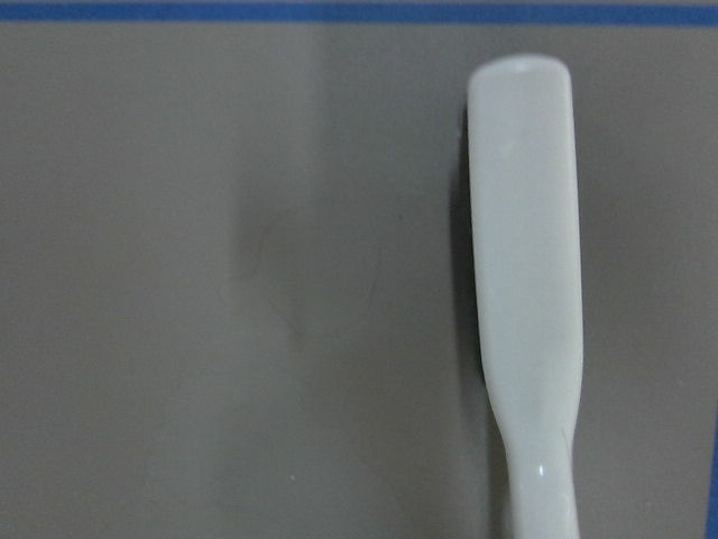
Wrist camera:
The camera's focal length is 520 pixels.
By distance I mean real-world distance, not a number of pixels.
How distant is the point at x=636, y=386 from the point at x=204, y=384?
Around 21.5 cm

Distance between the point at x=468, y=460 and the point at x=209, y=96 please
Around 22.4 cm

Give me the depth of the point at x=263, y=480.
Around 27.0 cm

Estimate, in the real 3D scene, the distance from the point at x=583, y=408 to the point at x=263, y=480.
Around 16.6 cm

